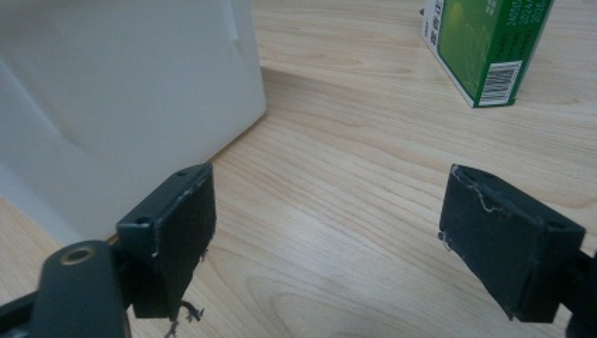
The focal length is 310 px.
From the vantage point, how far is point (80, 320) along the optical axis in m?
0.046

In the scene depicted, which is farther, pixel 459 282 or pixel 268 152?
pixel 268 152

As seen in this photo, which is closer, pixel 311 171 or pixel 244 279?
pixel 244 279

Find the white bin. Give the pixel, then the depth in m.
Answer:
(120,99), 0.138 m

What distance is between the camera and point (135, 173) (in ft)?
0.519

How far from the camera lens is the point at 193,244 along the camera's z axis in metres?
0.080

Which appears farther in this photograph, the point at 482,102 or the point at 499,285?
the point at 482,102

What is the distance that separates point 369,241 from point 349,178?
4.5 cm

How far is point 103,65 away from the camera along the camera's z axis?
0.128 m

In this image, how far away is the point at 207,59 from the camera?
0.172 meters

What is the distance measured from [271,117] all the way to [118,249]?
0.185 meters

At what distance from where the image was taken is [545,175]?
0.546 feet

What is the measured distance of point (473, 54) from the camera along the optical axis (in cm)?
20.8

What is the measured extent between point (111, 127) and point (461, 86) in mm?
233

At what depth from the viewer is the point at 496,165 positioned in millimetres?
176

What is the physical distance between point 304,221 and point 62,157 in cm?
11.2

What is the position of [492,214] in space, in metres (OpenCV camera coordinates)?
(0.048, 0.011, 0.075)

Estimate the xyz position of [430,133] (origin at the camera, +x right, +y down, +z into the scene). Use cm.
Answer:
(8.8, -2.4, 20.4)
